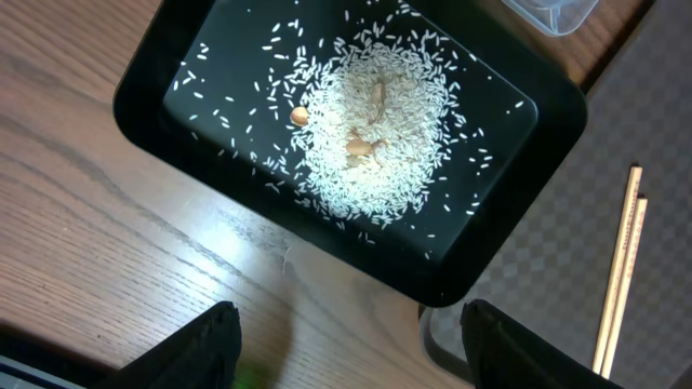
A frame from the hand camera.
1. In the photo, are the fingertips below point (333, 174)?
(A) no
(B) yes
B
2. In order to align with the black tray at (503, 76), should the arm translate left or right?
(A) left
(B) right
B
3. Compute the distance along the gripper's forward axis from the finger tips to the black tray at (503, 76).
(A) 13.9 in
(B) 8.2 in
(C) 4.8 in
B
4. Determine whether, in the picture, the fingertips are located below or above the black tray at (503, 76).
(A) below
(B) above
A
